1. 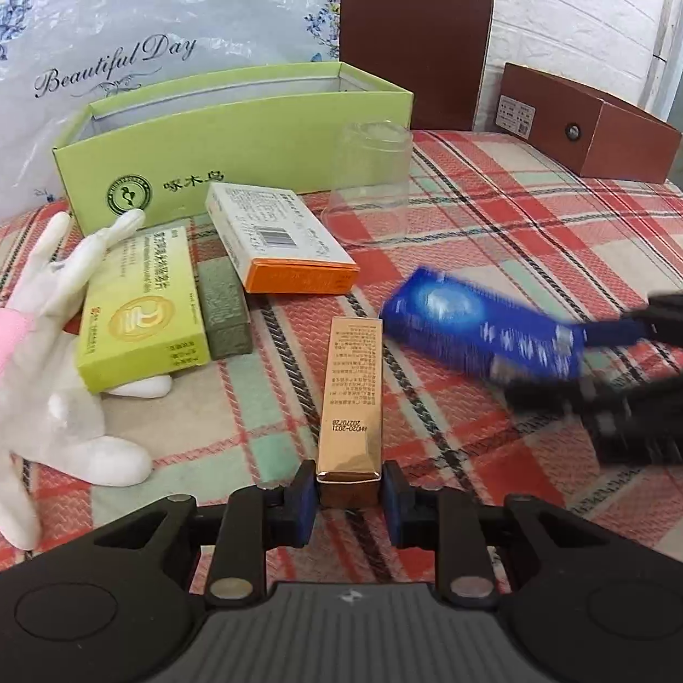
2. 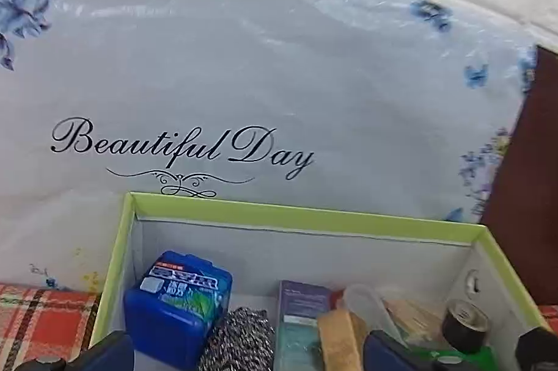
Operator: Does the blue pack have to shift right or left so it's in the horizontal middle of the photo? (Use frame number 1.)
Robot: left
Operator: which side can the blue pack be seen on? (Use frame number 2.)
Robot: left
